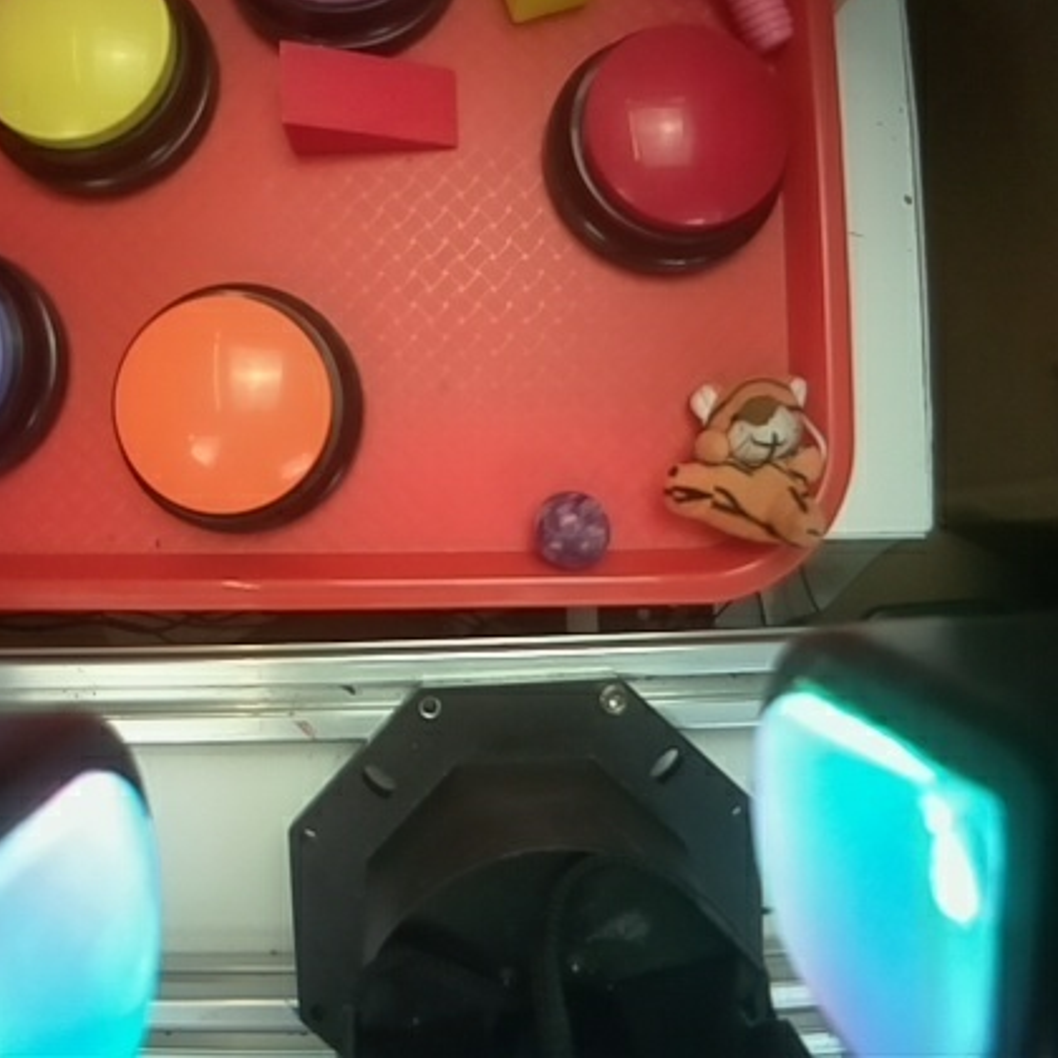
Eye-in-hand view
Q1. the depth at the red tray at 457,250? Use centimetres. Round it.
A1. That's 31 centimetres.

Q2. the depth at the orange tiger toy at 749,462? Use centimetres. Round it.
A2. That's 28 centimetres.

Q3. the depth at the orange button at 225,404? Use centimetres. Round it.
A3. That's 27 centimetres.

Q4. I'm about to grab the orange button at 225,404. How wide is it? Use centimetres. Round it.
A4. I'd put it at 8 centimetres.

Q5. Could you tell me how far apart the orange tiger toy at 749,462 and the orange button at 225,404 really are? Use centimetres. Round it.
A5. Roughly 18 centimetres.

